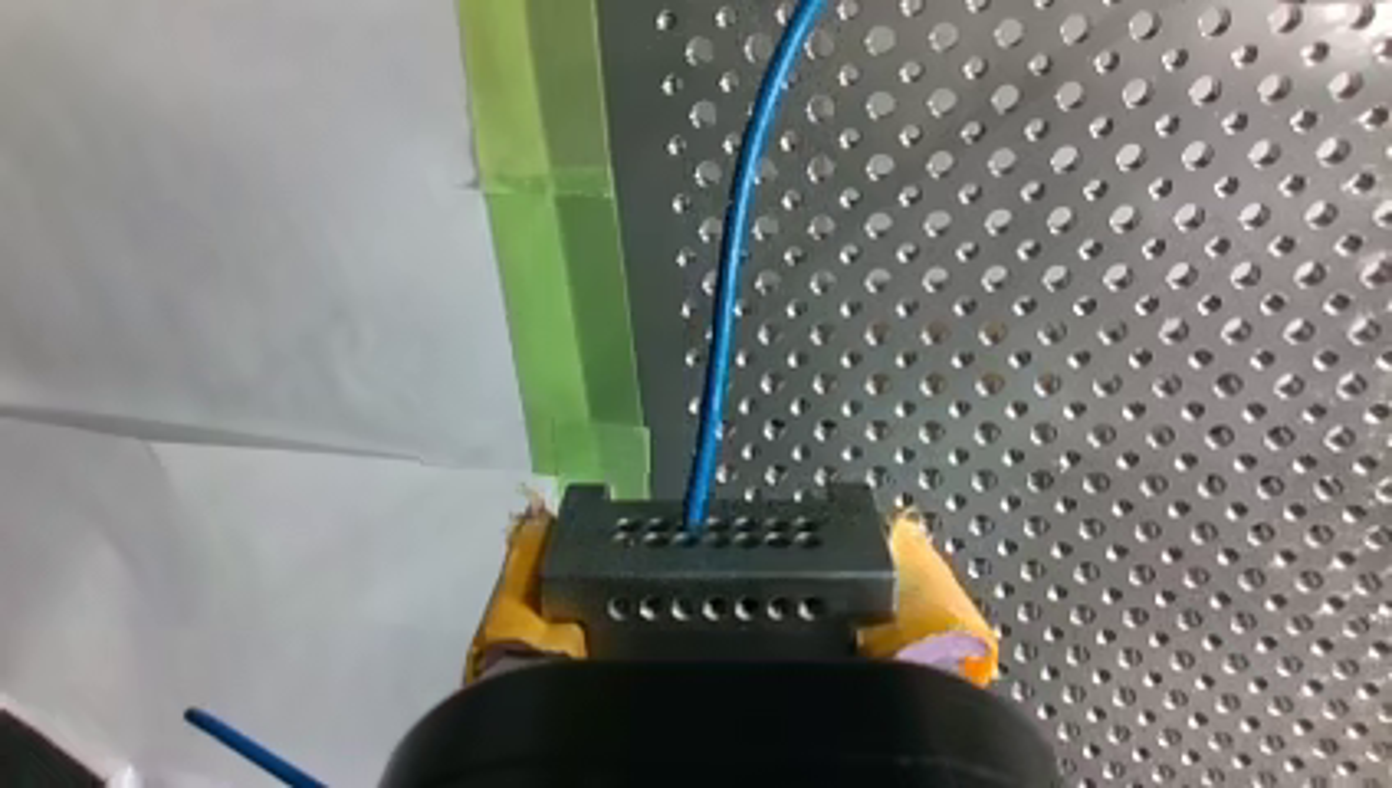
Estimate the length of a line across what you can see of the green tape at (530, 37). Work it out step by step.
True size ≈ 4.8 cm
Edges: (498, 254), (619, 239)
Size in the image = sqrt((619 - 498)^2 + (254 - 239)^2) = 122 px
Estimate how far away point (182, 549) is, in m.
0.484
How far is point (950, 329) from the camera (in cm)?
35.9
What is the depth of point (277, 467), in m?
0.447
